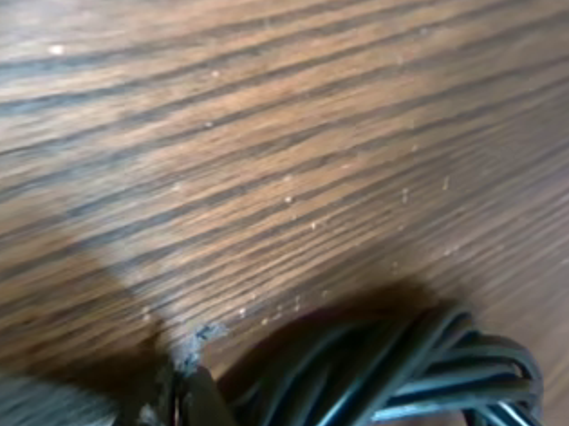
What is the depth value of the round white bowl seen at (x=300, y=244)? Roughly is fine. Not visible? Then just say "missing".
missing
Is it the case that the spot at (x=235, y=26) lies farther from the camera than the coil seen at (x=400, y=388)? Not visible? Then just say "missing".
No
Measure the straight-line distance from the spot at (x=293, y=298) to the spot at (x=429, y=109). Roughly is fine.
About 44 mm
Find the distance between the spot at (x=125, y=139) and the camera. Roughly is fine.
About 76 mm
